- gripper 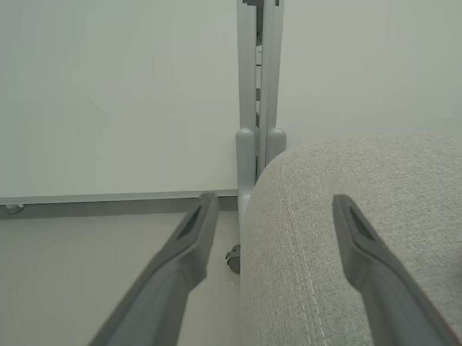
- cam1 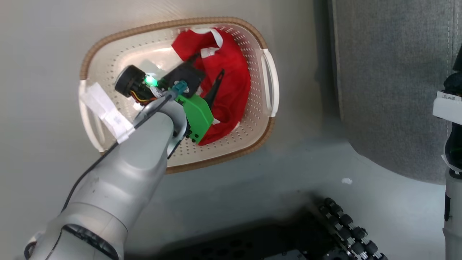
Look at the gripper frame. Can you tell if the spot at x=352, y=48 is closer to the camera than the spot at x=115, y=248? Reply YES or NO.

YES

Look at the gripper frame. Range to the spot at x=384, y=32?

~50.6 cm

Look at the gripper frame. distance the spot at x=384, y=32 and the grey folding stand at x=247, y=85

~27.5 cm

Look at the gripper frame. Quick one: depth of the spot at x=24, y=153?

~64.2 cm

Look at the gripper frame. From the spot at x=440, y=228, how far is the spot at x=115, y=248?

~62.8 cm

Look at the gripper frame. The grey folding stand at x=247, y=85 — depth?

~56.7 cm

